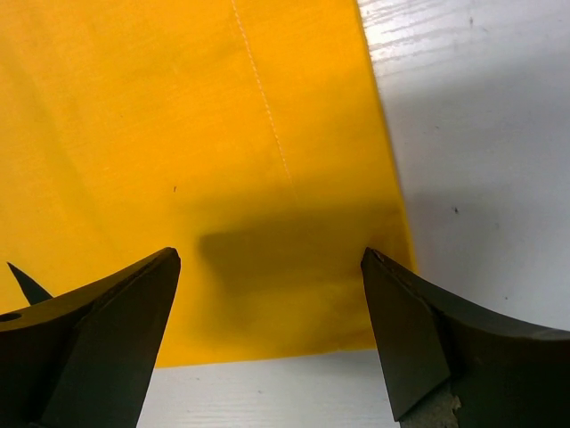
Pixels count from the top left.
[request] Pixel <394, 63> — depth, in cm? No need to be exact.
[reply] about 12 centimeters
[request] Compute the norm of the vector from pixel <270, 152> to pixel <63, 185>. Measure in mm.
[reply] about 111 millimeters
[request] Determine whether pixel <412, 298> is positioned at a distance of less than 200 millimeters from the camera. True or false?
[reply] true
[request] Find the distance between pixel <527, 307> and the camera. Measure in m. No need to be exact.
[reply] about 0.14 meters
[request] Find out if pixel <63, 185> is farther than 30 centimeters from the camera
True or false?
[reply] false
